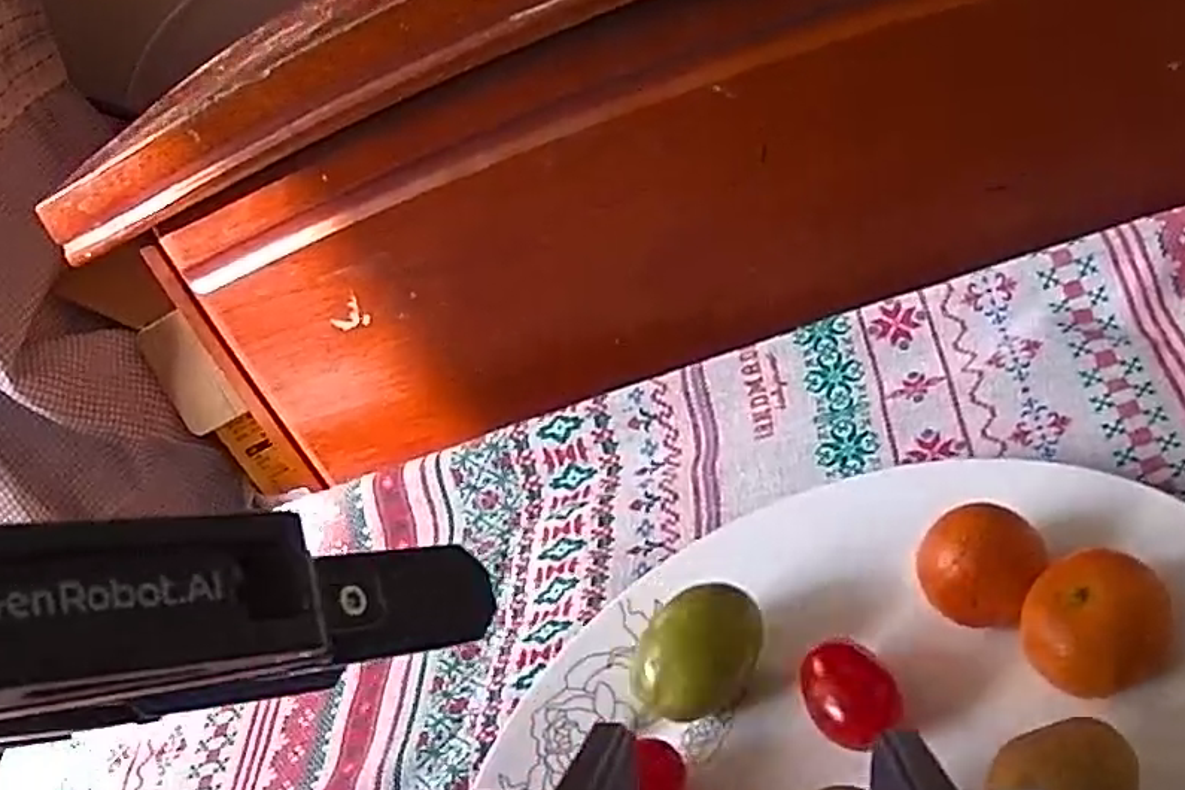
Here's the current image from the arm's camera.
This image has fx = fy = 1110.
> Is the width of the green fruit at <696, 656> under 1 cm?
no
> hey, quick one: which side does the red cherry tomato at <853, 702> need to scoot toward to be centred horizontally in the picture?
left
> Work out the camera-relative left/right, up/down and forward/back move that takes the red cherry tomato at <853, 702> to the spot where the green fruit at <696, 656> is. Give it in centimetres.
3.5 left / 0.8 up / 1.7 forward
